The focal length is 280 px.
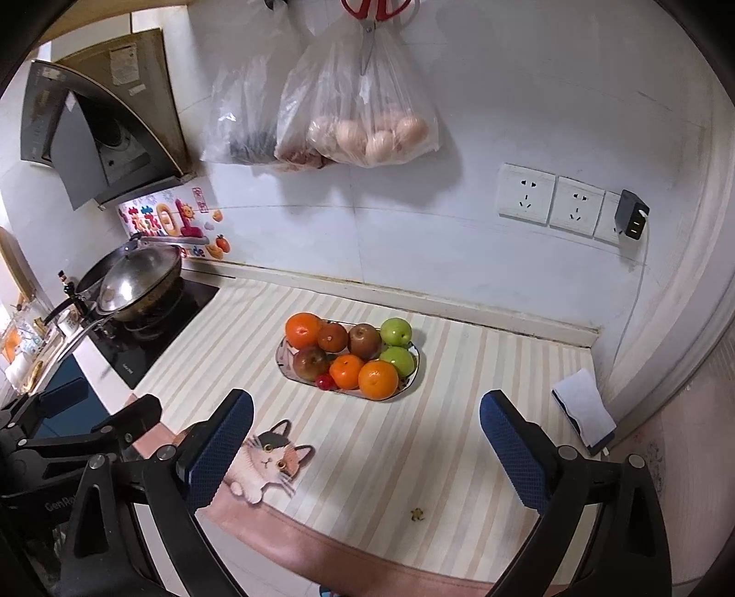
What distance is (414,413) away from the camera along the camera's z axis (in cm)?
43.8

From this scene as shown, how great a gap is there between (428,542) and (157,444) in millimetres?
513

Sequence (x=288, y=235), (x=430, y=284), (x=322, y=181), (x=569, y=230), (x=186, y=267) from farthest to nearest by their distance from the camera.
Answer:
(x=186, y=267) → (x=288, y=235) → (x=430, y=284) → (x=322, y=181) → (x=569, y=230)

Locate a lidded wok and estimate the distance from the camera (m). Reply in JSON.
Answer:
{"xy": [137, 283], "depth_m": 0.538}

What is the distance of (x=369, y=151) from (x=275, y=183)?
0.886 ft

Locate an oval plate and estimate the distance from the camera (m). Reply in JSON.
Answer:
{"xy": [284, 362], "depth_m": 0.512}

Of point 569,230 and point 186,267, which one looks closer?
point 569,230

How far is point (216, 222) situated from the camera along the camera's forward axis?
0.667 metres

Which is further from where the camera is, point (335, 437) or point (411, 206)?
point (411, 206)

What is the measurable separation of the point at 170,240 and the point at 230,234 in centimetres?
37.5

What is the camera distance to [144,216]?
0.791 metres

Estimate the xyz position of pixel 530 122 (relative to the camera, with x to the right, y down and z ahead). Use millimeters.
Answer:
(228, -262, 277)

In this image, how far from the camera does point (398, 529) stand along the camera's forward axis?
11.93 inches

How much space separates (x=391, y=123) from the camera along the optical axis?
0.996 feet

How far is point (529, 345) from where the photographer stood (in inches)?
19.88

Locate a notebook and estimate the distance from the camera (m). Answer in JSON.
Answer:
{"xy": [585, 408], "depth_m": 0.366}

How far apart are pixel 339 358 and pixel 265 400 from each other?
0.537 feet

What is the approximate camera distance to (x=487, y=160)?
1.143ft

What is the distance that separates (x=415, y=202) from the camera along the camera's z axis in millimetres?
449

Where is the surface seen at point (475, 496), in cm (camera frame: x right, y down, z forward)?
(15.7, 26.4, 32.2)
